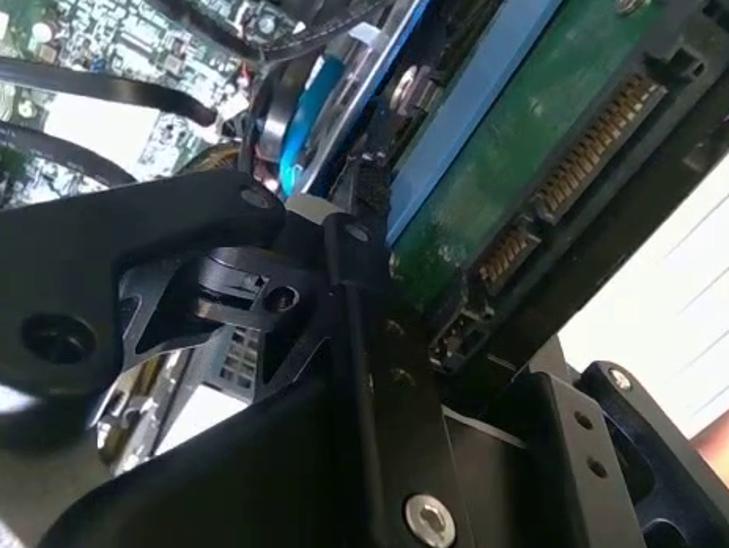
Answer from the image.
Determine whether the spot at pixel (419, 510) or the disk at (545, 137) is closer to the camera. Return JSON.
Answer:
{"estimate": "spot at pixel (419, 510)"}
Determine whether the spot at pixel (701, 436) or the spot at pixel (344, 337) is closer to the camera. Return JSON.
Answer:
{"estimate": "spot at pixel (344, 337)"}
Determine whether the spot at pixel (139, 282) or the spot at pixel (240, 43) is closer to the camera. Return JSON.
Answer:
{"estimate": "spot at pixel (139, 282)"}
